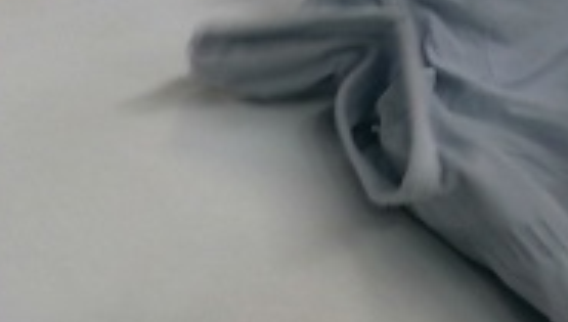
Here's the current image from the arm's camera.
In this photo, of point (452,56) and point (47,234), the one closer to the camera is point (47,234).
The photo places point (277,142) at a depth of 14.4 in.
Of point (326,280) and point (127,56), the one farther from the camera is point (127,56).
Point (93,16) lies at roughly 16.2 in from the camera.
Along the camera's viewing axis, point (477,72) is 15.5 in out.
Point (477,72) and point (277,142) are 4.8 in apart.
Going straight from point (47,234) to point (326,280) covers 5.0 in.
